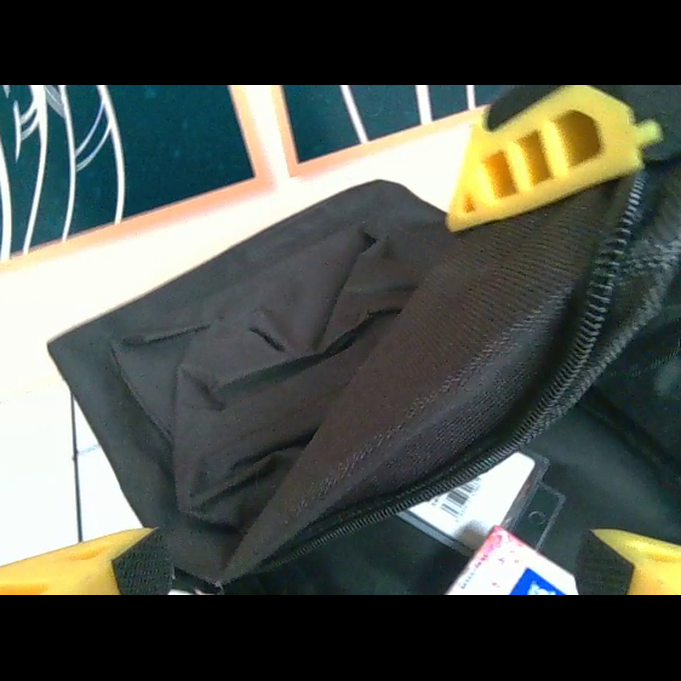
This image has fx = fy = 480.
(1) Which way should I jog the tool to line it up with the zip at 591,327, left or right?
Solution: Right.
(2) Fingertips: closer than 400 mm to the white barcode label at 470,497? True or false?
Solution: True.
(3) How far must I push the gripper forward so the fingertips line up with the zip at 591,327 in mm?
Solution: Roughly 22 mm.
